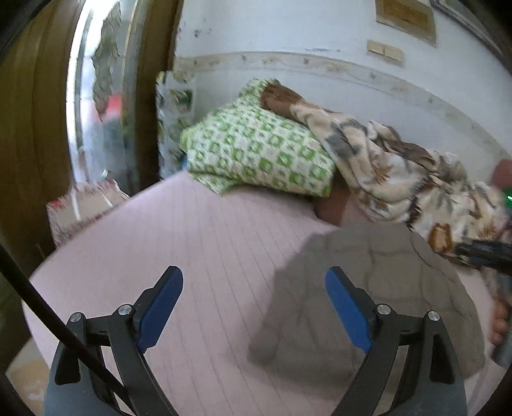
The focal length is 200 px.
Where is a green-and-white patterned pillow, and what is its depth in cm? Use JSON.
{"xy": [256, 150], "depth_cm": 54.9}
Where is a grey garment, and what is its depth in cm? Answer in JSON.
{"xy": [397, 272], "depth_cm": 25.7}
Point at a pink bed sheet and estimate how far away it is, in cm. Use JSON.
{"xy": [198, 230], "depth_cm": 46.6}
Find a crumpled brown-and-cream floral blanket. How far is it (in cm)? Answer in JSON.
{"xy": [400, 173], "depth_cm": 51.7}
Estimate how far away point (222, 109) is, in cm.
67.1
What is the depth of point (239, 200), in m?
0.602
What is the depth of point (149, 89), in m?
0.723
